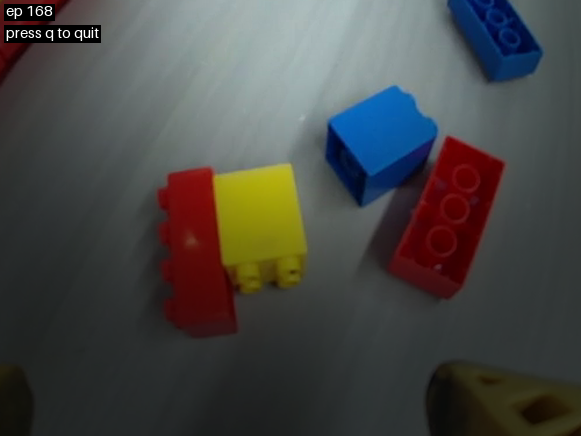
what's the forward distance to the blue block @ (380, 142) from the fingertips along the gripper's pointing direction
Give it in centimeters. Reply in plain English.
Measured along the approach axis, the fingertips are short of the blue block @ (380, 142) by 11.8 cm.

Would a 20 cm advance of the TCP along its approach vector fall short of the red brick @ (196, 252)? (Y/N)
N

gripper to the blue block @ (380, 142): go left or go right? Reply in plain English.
With the gripper as reference, the blue block @ (380, 142) sits to the right.

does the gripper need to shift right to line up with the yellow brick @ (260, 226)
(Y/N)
Y

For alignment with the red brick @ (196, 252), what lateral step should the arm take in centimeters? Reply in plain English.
Centering the tool tip on the red brick @ (196, 252) calls for a sideways translation of 1.0 cm left.

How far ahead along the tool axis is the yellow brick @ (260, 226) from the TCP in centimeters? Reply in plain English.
The yellow brick @ (260, 226) lies ahead of the gripper tips, along the gripper axis, by 9.4 cm.

